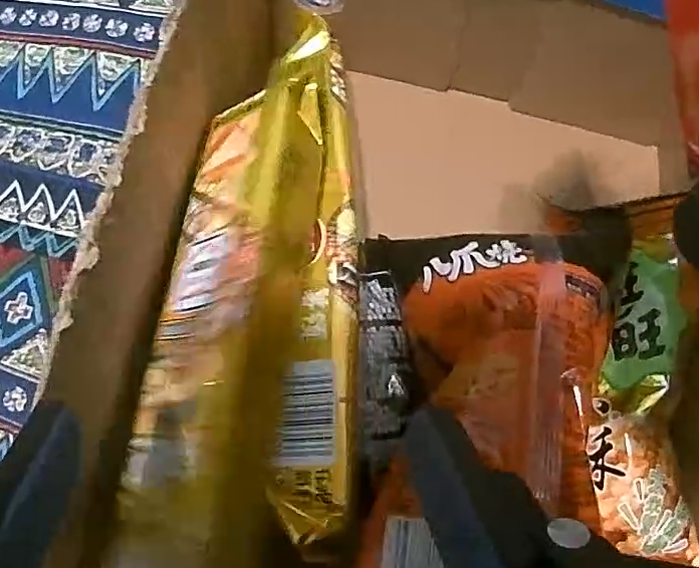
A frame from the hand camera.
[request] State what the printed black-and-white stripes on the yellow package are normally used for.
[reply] The barcode is scanned to identify the product, such as at a checkout.
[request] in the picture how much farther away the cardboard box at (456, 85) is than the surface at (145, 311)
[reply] 11.5 centimeters
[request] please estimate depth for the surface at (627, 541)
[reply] 19.4 centimeters
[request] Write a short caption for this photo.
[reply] Snack packages in an open box
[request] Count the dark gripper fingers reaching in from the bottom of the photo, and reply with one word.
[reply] Two
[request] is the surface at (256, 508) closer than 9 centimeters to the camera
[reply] no
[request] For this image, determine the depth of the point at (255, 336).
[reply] 17.6 centimeters
